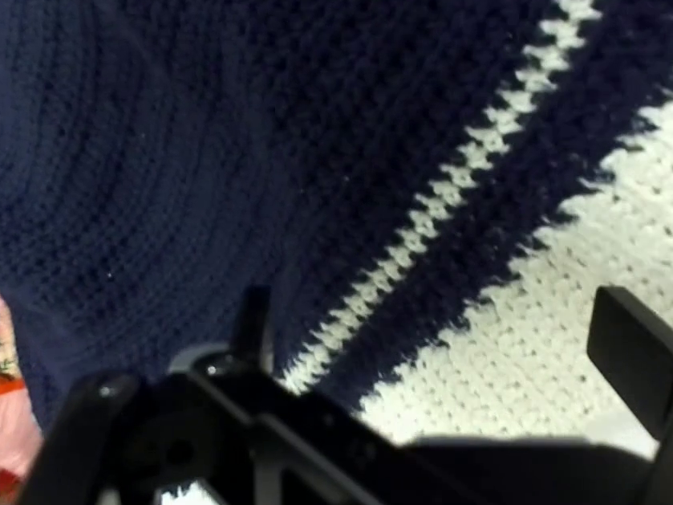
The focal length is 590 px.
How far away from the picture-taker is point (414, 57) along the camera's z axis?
18.6cm

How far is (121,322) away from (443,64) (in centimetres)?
21.2

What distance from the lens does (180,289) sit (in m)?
0.291

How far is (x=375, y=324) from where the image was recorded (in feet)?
0.734

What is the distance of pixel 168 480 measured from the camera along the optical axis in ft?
0.372

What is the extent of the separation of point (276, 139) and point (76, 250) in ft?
0.504

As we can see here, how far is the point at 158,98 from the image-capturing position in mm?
262

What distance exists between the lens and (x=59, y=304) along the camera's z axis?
0.307m

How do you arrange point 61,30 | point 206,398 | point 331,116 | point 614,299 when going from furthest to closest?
point 61,30 > point 331,116 > point 614,299 > point 206,398

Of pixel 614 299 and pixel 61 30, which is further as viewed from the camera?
pixel 61 30

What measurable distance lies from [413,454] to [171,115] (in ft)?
0.706

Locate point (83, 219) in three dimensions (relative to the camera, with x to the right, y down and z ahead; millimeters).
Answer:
(-133, -17, 305)

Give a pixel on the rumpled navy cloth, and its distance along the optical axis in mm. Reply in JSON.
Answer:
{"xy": [176, 151], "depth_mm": 270}

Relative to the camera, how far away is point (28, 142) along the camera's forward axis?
301mm

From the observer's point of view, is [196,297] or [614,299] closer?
[614,299]

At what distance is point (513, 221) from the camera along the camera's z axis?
184 mm

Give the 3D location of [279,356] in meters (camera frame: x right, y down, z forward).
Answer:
(-0.024, 0.044, 0.246)

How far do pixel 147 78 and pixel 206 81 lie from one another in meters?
0.042
